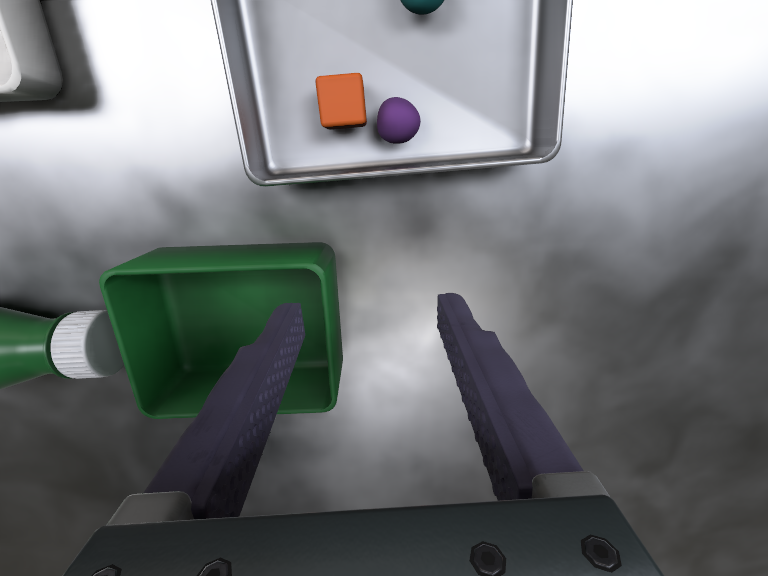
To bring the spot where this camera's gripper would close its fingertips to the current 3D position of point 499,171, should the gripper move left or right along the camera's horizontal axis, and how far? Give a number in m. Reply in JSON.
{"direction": "right", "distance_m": 0.066}

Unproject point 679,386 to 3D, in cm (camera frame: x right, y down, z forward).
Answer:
(19.3, 6.4, 24.1)

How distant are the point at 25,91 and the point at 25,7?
3.3 centimetres

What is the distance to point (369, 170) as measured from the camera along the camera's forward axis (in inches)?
6.51

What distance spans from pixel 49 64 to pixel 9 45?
0.056 feet

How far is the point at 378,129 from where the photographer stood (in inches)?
6.63

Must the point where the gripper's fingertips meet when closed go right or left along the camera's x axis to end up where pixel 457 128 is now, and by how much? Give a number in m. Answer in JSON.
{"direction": "right", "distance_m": 0.042}

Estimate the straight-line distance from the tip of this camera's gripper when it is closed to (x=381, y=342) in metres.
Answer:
0.060

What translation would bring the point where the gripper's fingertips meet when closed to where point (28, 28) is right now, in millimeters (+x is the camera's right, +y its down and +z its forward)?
(-141, -120, -15)

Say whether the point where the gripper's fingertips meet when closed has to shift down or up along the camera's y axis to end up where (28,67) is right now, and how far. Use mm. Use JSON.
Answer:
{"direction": "up", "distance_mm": 103}

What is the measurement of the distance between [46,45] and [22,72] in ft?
0.071

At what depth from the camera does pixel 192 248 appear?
0.629 ft

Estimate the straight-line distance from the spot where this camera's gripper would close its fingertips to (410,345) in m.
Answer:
0.066

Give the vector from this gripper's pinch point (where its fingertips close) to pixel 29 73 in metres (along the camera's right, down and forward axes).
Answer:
(-0.141, -0.101, -0.015)

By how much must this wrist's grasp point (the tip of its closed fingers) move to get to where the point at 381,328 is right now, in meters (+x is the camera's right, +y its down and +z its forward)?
(0.005, 0.012, 0.053)

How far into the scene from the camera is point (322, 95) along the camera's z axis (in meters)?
0.156

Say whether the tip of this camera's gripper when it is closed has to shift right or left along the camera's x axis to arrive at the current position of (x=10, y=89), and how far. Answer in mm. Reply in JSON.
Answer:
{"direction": "left", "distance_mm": 147}

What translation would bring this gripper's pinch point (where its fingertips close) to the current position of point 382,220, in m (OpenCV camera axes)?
(0.005, -0.049, 0.031)

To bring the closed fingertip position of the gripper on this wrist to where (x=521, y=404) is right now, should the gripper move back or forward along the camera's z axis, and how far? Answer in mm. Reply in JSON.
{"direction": "back", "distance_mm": 75}

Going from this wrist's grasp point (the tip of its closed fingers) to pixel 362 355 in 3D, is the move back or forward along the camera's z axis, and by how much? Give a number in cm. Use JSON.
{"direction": "forward", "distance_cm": 5.9}
